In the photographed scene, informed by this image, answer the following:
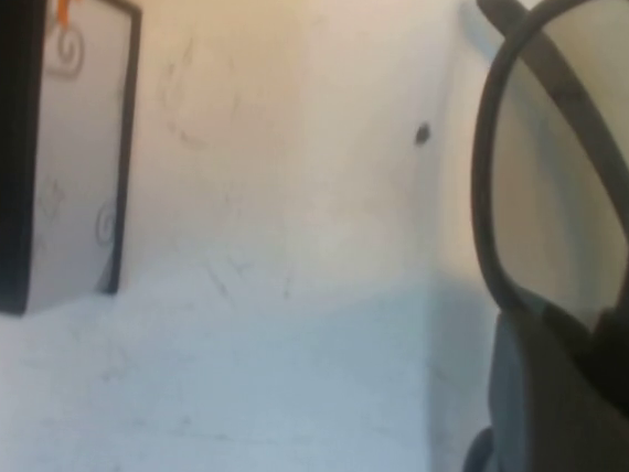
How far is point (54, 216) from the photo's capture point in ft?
0.45

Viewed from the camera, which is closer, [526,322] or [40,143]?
[526,322]

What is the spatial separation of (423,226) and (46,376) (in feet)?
0.34

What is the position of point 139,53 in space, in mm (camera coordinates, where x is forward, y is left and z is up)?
(160, 41, 43)

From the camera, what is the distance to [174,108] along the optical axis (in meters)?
0.16

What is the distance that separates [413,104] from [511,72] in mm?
21

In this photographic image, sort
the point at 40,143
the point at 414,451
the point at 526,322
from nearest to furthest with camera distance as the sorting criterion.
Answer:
the point at 526,322 → the point at 40,143 → the point at 414,451

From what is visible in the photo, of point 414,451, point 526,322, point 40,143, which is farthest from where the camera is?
point 414,451

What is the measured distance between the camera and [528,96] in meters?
0.14

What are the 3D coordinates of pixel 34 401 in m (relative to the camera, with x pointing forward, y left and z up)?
(0.173, 0.071, -0.043)

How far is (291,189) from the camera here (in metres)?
0.15

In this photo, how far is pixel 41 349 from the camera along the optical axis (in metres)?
0.17

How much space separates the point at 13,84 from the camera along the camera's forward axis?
0.402 ft

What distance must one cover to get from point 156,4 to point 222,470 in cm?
11.2

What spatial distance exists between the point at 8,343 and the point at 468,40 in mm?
134

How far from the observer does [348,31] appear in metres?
0.15

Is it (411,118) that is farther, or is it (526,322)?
(411,118)

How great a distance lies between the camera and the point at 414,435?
0.499 feet

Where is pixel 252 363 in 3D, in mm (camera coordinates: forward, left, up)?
(159, 15, -30)

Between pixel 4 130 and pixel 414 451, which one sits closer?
pixel 4 130

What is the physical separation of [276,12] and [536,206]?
72 mm

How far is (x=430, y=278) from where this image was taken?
149 mm

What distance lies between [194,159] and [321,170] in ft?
0.10
